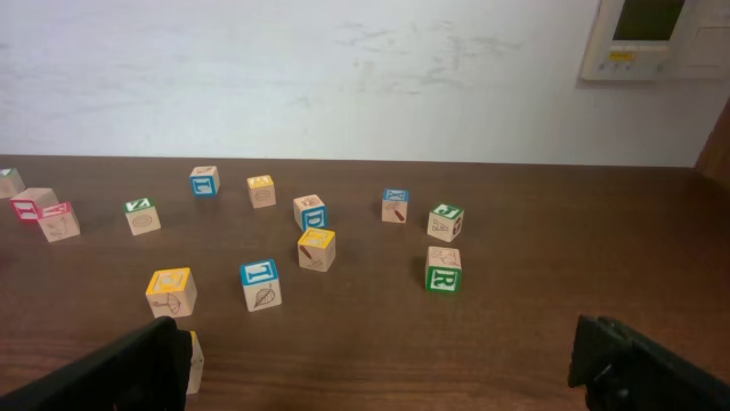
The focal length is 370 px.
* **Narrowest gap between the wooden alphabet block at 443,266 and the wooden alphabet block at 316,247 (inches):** 3.7
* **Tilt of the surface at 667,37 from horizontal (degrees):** 88
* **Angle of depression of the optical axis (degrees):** 30
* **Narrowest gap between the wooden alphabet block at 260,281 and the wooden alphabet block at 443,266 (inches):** 5.3
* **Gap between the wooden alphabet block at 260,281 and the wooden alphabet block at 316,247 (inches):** 1.4
